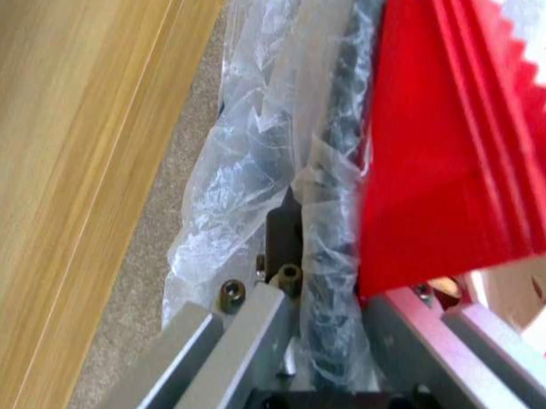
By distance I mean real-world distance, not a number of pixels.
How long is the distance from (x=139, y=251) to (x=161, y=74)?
0.606 ft

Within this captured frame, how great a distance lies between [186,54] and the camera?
1.228 feet

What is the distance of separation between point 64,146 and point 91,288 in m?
0.137

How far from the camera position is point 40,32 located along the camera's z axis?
0.333m

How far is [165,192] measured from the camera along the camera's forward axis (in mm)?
409

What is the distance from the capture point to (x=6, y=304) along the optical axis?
315mm

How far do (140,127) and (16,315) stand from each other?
0.202 m

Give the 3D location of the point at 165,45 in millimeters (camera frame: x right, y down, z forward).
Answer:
(-126, -139, 338)

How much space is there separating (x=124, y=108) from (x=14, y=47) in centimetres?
14.9

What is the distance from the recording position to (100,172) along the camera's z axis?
1.039 ft

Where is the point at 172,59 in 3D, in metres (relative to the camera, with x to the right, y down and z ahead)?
(-0.124, -0.134, 0.355)

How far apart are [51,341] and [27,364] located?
0.025 meters

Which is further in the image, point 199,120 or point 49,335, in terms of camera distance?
point 199,120

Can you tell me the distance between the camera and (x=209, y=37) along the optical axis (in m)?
0.404

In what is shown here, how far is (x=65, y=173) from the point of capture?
0.318m

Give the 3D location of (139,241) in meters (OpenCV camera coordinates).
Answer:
(-0.189, 0.039, 0.408)

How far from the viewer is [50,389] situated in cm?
35.5

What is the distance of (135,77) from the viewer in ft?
1.043

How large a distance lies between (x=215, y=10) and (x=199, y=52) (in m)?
0.046

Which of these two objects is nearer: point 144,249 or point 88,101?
point 88,101

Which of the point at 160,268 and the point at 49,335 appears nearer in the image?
the point at 49,335
